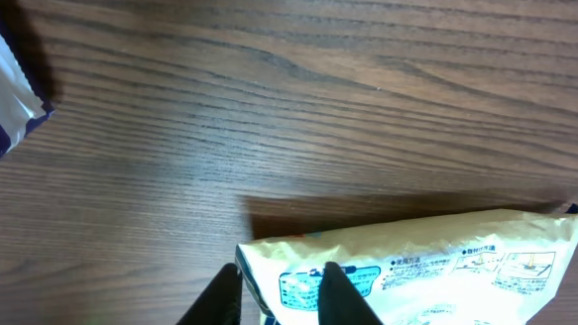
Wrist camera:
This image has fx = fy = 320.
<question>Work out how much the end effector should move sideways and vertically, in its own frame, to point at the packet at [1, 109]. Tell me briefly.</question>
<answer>Move the gripper 9.1 cm left and 4.2 cm up.</answer>
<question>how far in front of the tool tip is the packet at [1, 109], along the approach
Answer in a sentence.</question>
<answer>Projected onto the approach axis, the distance from the fingertips to the packet at [1, 109] comes to 3.4 cm.</answer>
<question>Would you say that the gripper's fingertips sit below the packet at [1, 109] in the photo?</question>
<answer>Yes.</answer>
